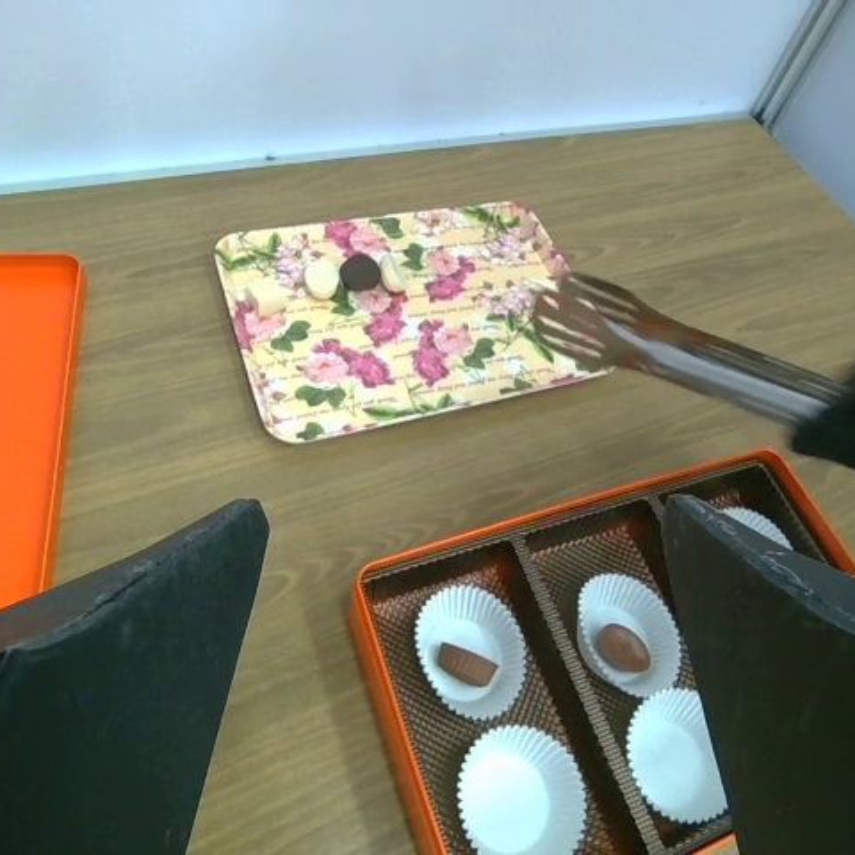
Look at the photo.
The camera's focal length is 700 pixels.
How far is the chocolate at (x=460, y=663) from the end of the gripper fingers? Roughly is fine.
29 cm
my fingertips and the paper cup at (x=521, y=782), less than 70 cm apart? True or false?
true
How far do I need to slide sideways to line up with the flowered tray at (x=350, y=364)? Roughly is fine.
left: 9 cm
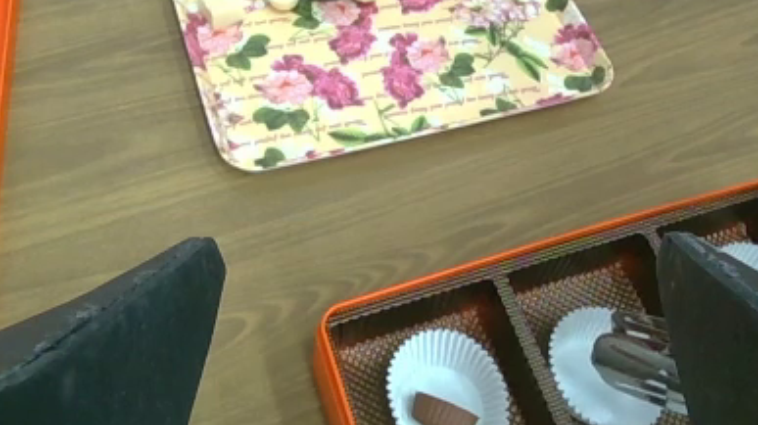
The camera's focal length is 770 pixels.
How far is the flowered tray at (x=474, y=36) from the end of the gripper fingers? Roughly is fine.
45 cm
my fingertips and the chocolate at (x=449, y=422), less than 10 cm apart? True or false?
false
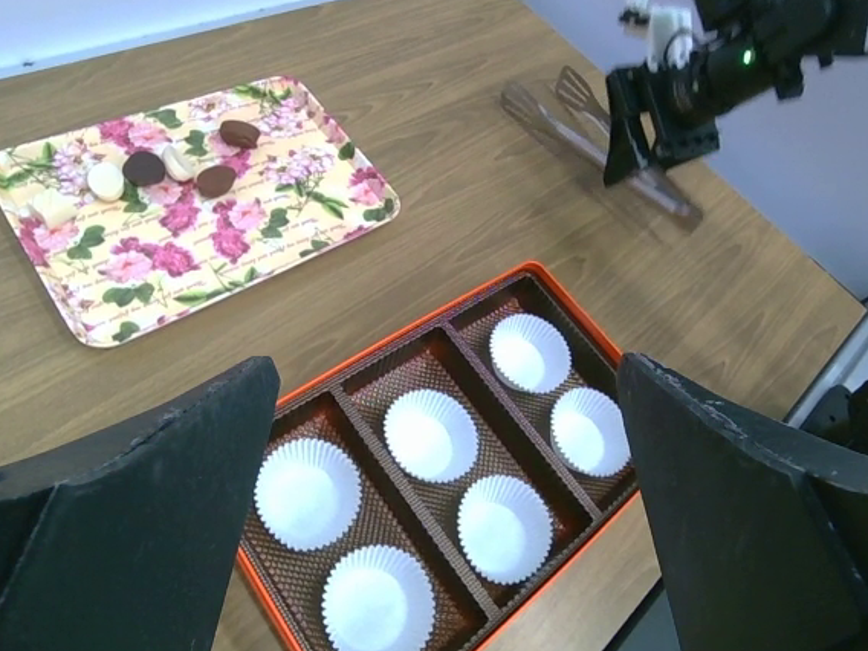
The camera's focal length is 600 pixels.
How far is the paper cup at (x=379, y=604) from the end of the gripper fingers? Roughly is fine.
28 cm
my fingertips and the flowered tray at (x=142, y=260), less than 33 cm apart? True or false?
false
